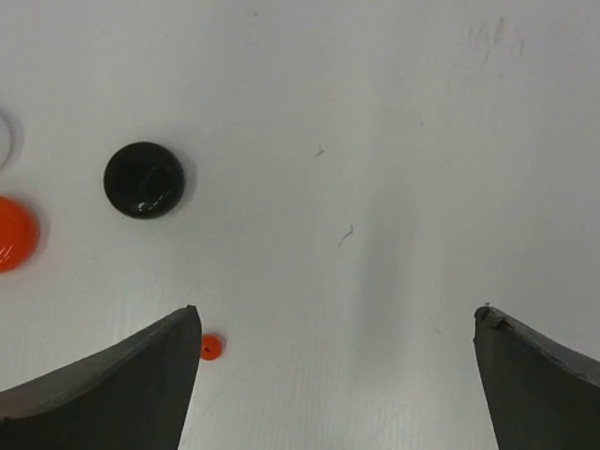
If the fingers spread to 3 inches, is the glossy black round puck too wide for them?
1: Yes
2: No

2

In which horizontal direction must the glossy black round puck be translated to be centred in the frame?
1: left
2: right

2

